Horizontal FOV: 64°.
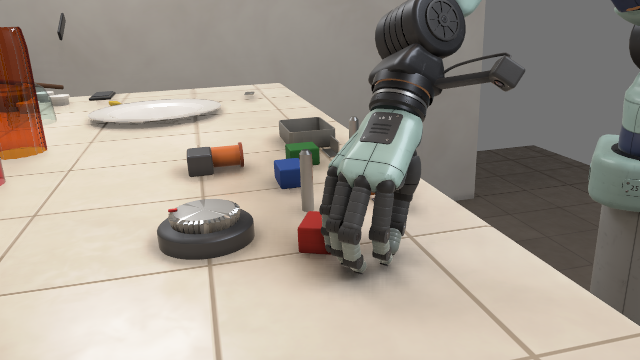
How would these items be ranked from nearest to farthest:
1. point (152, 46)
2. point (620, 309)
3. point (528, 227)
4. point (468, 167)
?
point (620, 309) < point (152, 46) < point (528, 227) < point (468, 167)

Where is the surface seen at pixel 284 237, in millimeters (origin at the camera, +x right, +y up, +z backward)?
(-40, -66, -582)

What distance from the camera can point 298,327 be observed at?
413mm

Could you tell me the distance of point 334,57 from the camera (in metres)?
2.515

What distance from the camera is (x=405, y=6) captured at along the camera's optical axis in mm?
526

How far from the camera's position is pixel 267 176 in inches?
31.79

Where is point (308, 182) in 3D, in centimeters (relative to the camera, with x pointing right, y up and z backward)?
(-1.4, -0.3, -64.3)

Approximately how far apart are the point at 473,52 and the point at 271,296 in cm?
250.5

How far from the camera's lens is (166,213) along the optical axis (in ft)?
2.195

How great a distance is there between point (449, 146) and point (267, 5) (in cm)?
122.5

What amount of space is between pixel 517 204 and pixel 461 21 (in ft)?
8.203

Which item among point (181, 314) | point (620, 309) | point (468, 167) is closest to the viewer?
point (181, 314)

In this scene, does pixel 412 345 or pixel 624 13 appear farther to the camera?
pixel 624 13

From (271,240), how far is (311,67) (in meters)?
2.023

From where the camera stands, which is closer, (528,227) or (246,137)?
(246,137)

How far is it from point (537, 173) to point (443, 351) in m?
3.257

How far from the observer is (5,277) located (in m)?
0.515

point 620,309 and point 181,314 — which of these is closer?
point 181,314

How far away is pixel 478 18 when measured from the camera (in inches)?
103.83

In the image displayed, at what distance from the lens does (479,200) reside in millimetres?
2913

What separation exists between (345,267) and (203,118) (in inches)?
35.05

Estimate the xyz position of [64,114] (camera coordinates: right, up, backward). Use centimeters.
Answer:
(-71.9, 18.4, -143.9)

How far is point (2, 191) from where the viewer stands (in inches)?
30.90
